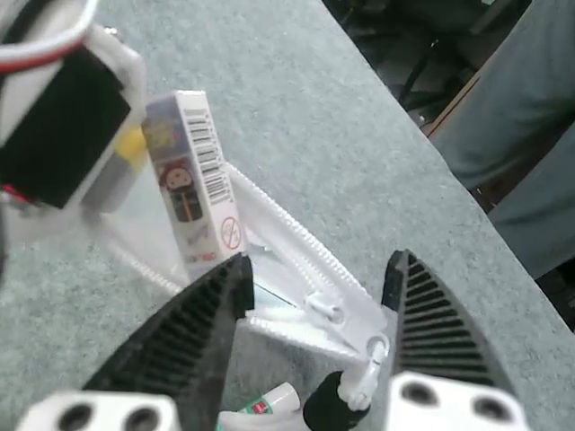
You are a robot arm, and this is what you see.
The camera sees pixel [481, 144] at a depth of 771 millimeters.
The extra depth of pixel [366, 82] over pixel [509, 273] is 91 millimeters.
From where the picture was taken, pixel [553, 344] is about 402 millimeters away.
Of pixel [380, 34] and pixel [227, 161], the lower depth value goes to pixel [227, 161].
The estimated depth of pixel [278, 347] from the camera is 312 millimeters.
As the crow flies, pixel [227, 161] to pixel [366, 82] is 239 millimeters.
